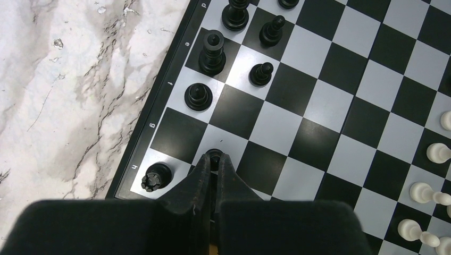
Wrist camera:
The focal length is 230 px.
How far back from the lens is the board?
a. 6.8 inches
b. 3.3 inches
a.

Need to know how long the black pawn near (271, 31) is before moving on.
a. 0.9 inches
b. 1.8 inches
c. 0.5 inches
a.

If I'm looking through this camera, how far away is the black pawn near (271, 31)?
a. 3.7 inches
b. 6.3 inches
b.

